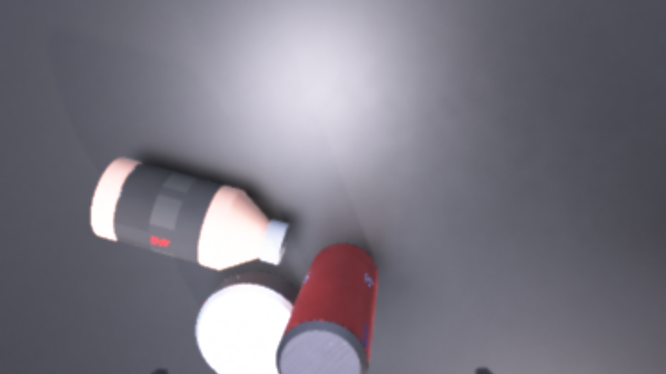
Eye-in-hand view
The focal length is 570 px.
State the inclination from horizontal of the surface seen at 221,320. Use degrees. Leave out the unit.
0
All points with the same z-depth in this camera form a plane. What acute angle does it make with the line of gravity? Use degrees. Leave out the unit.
74
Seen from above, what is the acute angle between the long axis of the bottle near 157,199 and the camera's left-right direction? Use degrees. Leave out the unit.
14
